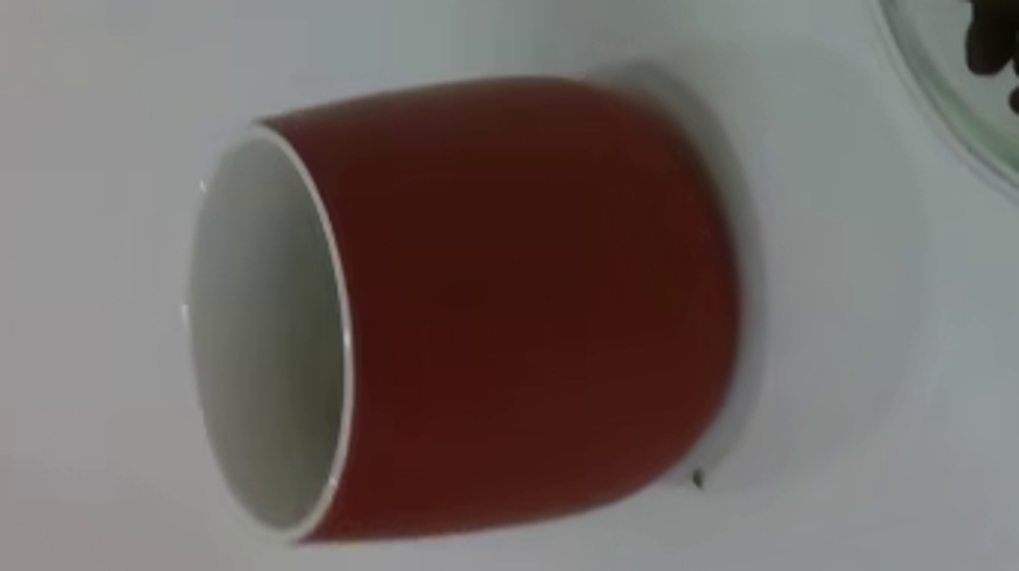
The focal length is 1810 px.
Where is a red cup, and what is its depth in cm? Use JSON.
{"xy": [461, 297], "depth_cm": 32.9}
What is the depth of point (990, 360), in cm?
31.9
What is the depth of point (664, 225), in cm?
36.1
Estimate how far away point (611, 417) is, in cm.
35.2
